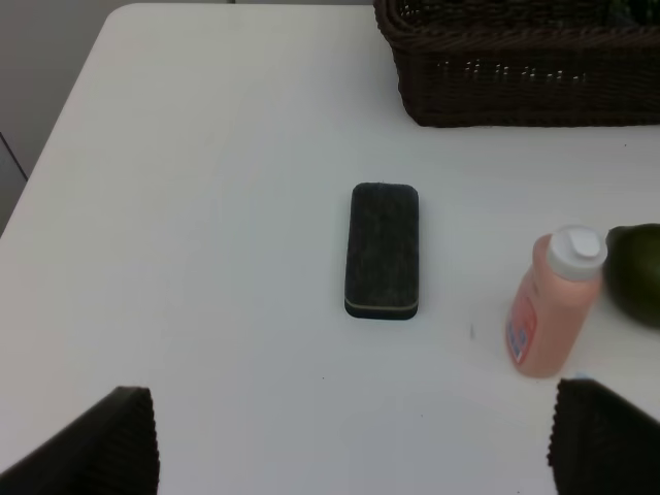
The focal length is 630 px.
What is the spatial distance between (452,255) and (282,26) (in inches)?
12.54

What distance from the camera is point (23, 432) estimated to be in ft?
1.28

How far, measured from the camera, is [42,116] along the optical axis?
805 mm

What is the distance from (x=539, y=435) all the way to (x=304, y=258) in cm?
19.6

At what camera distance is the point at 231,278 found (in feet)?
1.48

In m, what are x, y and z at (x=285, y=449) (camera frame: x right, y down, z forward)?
(-0.026, 0.121, 0.376)

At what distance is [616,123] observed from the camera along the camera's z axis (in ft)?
1.73

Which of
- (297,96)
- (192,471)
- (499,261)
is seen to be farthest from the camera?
(297,96)

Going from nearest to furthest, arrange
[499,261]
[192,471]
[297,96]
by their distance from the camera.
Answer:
1. [192,471]
2. [499,261]
3. [297,96]

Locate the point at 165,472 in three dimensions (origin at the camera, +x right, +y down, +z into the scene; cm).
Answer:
(-9.6, 13.3, 36.9)

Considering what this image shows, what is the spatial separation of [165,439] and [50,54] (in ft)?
1.75

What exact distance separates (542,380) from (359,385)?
114 millimetres

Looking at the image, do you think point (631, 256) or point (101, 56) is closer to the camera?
point (631, 256)

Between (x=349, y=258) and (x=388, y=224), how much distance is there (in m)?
0.04

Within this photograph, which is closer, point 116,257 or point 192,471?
point 192,471

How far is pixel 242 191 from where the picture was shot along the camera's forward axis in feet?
1.65

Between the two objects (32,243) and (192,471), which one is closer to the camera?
(192,471)

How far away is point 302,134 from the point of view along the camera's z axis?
0.54 m

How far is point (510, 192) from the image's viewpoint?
0.49 metres

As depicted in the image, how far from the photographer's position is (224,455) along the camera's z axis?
0.38 metres

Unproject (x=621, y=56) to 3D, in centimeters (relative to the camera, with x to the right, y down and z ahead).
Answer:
(21.5, -13.9, 46.6)

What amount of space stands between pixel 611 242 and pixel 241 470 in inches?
11.12

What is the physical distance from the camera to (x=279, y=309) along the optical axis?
1.423 feet
